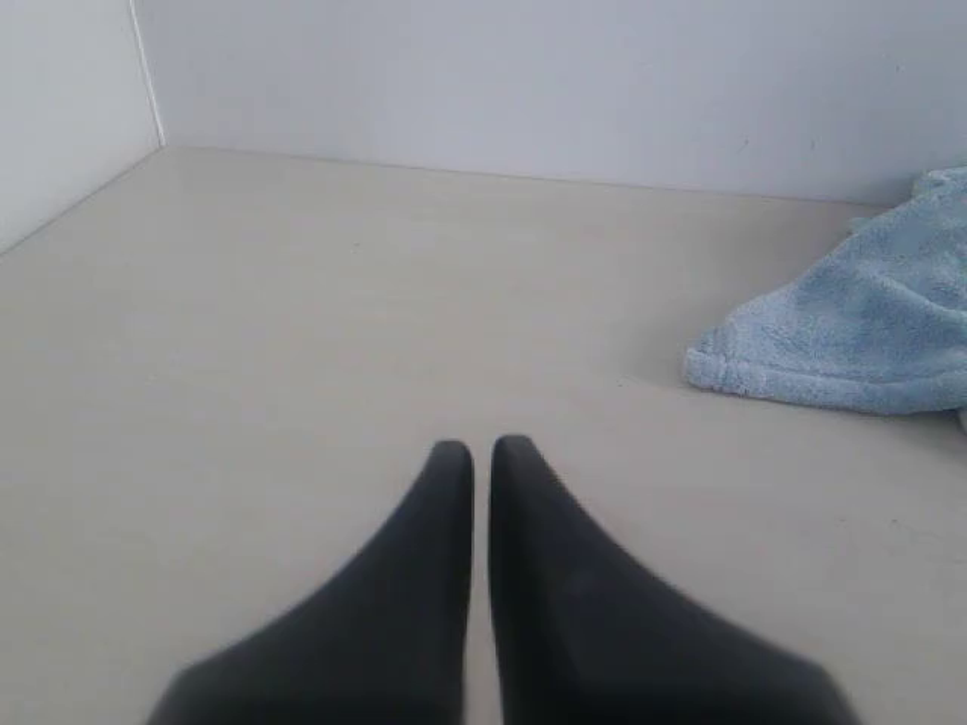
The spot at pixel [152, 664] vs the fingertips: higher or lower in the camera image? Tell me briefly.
In the camera image, the spot at pixel [152, 664] appears lower than the fingertips.
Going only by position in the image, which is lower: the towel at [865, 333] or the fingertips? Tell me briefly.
In the image, the fingertips appear lower than the towel at [865, 333].
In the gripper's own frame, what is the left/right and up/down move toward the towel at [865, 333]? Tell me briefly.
It's 228 mm to the right and 88 mm down.
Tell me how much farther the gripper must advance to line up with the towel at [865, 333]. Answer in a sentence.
For the fingertips to be even with the towel at [865, 333], the arm must advance 318 mm.
